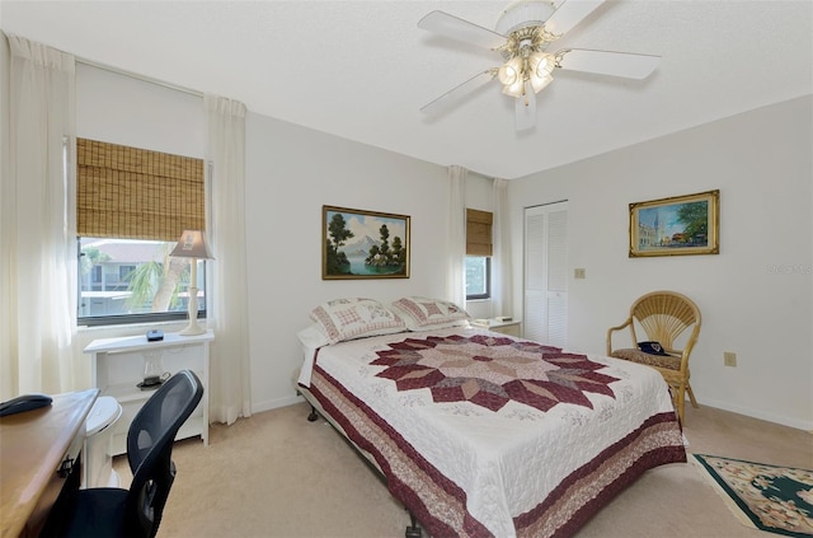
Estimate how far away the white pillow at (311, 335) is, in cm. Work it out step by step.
Edge pixels: (301, 343), (324, 331)
Actual size ≈ 22.4 cm
Apparent size = √((324 - 301)² + (343 - 331)²) = 26 px
Focal length ≈ 310 px
Depth = focal length × actual size / apparent size = 310 × 22.4 / 26 = 267.1 cm
